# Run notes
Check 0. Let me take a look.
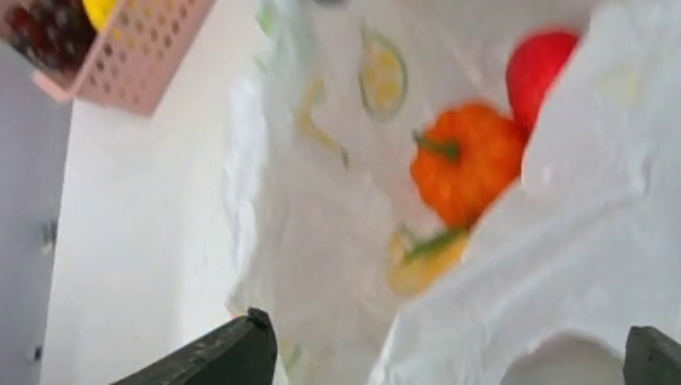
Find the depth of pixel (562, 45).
45.1 cm.
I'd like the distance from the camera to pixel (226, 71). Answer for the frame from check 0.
70.3 cm.
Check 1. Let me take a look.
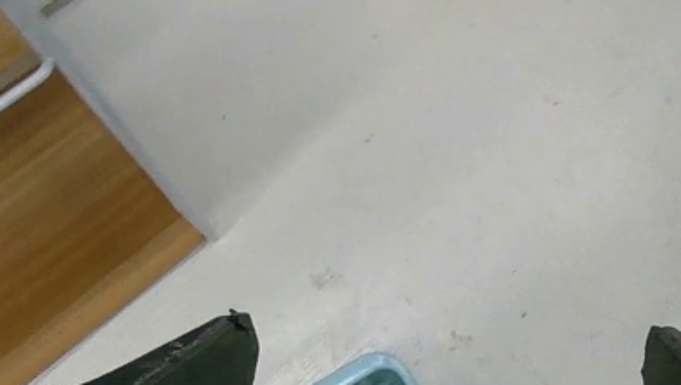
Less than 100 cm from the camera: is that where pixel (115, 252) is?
Yes.
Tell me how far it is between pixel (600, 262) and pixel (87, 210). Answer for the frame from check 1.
33.9 cm.
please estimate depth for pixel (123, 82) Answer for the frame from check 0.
71.2 cm.
